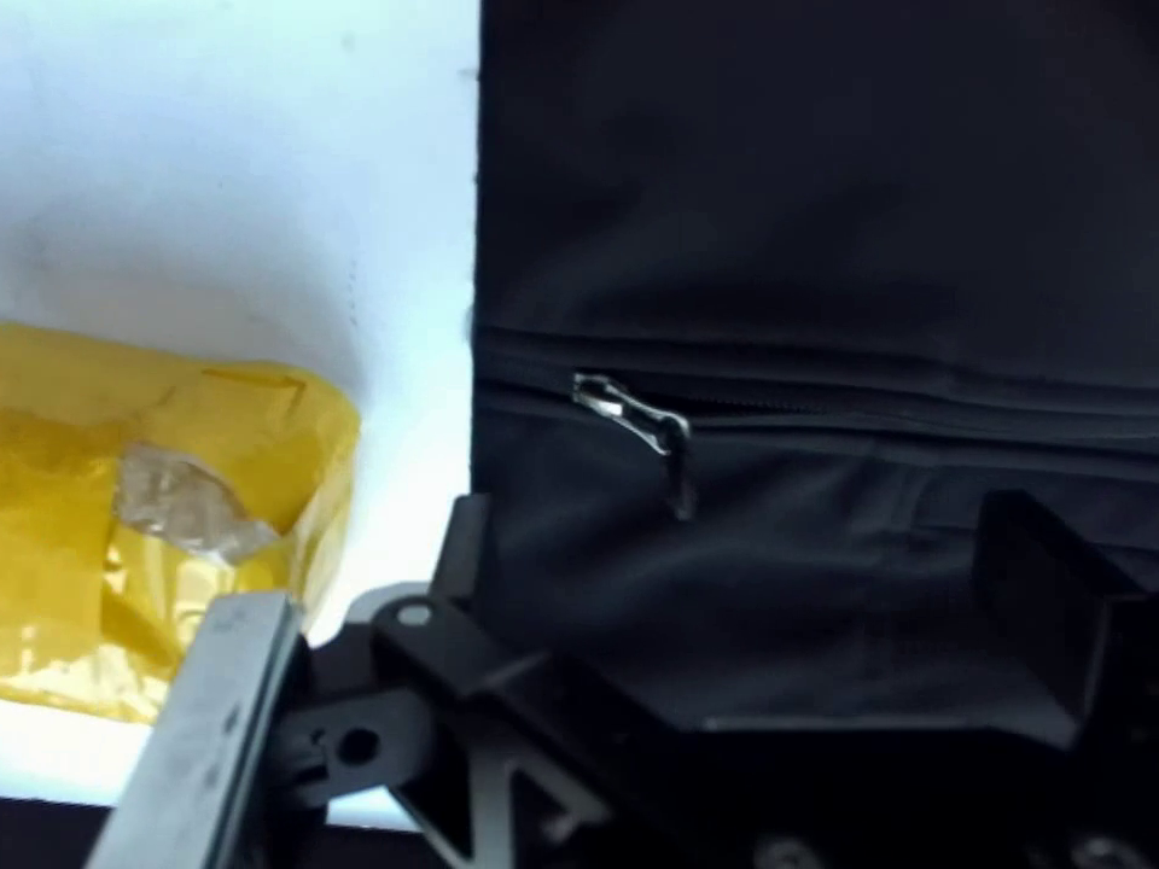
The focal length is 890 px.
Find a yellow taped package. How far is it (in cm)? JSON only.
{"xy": [75, 484], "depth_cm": 15.2}
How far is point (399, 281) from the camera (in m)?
0.195
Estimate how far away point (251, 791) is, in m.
0.087
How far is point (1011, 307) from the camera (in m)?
0.192
